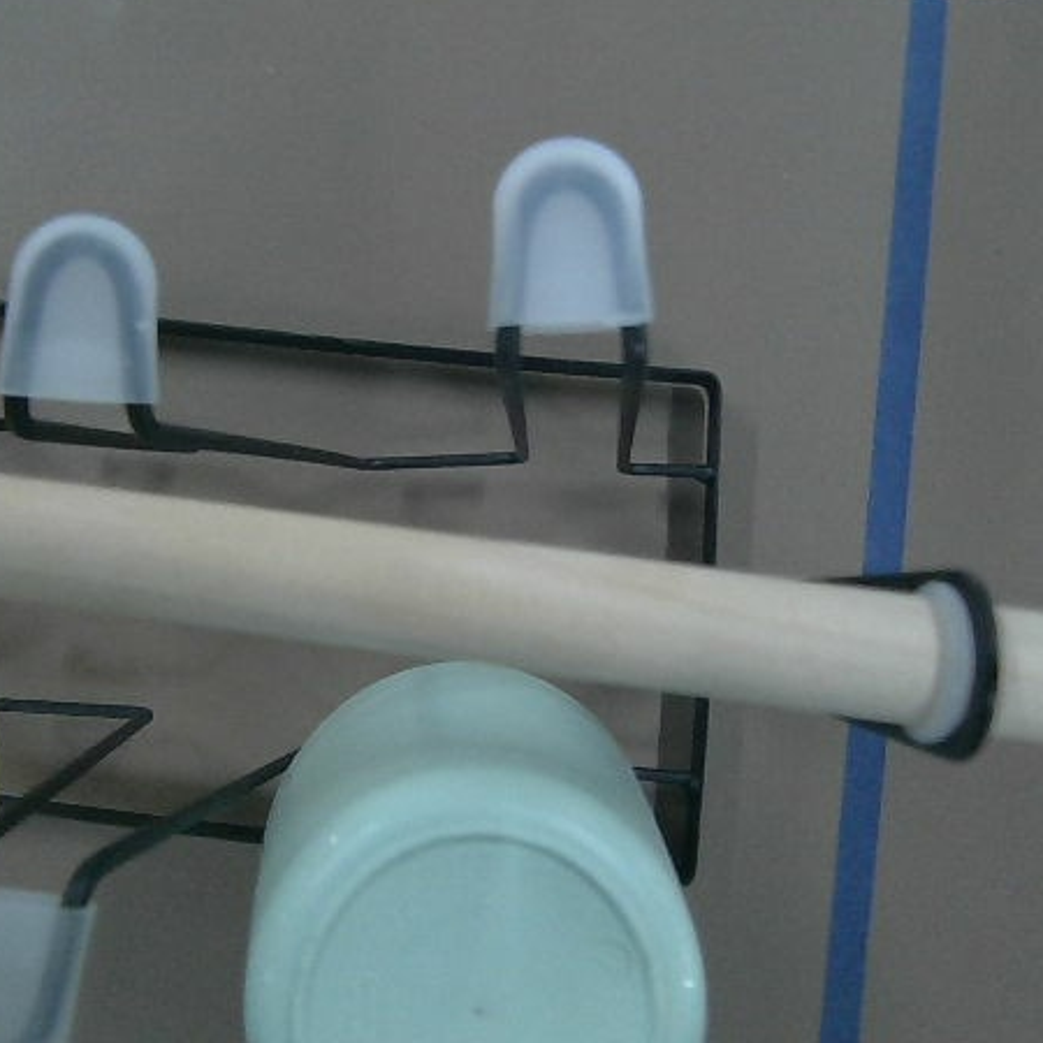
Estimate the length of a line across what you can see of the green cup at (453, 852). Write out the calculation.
Real size ≈ 5.5 cm
Edge pixels: (263, 852), (666, 852)
Size in pixels = 666 - 263 = 403 px
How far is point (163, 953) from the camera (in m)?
0.286
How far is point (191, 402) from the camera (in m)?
0.300
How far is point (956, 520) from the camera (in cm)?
28.8
